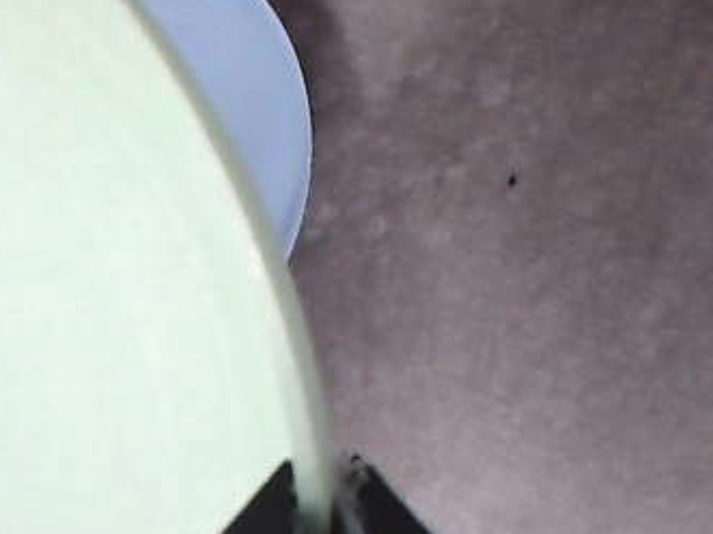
Depth reading at pixel (272, 444), in centimetres?
Answer:
14.2 centimeters
What is the true 3D distance from pixel (438, 276) to pixel (272, 444), in centimetres?
Answer:
23.5 centimeters
Answer this for the image: pixel (26, 532) closer to the camera than pixel (20, 59)?
Answer:
Nope
Can you tell how far pixel (205, 20) is from the camera, in centimetres?
Answer:
41.5 centimeters
Which has more distance from the camera: pixel (438, 276) or pixel (50, 134)?
Answer:
Pixel (438, 276)
Using depth, how far is pixel (690, 184) from pixel (26, 532), in centimetres?
Answer:
25.2 centimeters
Work out how far pixel (20, 59) is from pixel (50, 134). Give it in centimetres.
Answer:
1.2 centimeters
